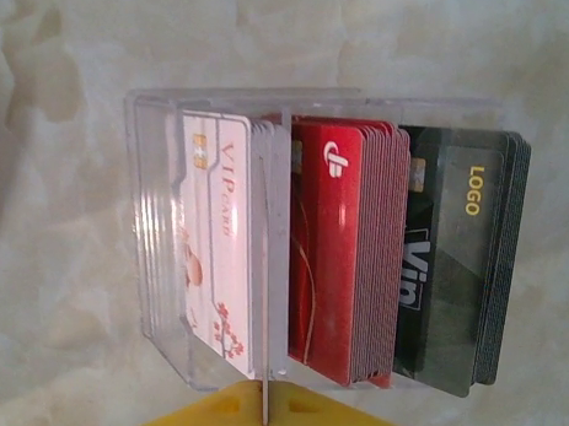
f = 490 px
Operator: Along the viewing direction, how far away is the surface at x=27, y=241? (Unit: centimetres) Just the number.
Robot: 18.7
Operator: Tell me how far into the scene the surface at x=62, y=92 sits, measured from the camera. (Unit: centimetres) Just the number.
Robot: 17.7
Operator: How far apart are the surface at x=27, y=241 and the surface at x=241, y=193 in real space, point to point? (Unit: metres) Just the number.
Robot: 0.099
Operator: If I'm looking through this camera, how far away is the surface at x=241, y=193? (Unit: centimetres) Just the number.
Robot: 14.7
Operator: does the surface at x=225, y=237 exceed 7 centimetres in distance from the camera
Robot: yes
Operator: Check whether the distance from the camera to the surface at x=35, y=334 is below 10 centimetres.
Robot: no
